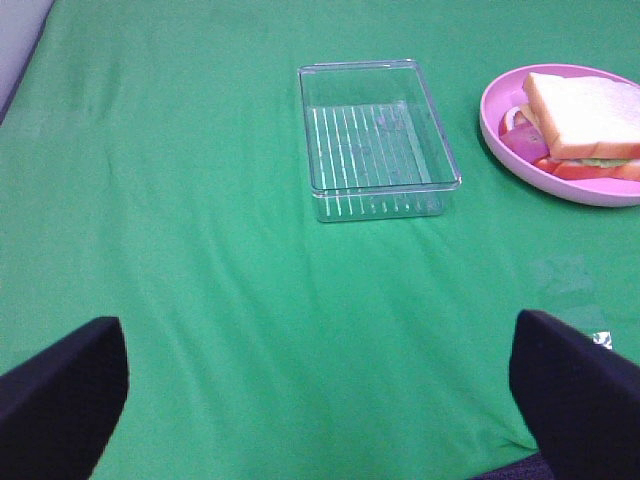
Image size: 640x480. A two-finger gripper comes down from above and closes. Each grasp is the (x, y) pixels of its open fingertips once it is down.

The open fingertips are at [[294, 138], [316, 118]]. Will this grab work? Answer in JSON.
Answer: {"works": false, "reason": "slips"}

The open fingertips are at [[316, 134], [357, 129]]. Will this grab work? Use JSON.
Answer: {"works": false, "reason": "misses"}

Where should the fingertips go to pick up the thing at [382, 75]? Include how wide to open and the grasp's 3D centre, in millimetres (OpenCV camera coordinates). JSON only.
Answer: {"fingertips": [[411, 147], [457, 155]], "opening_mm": 46, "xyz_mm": [118, -68, 501]}

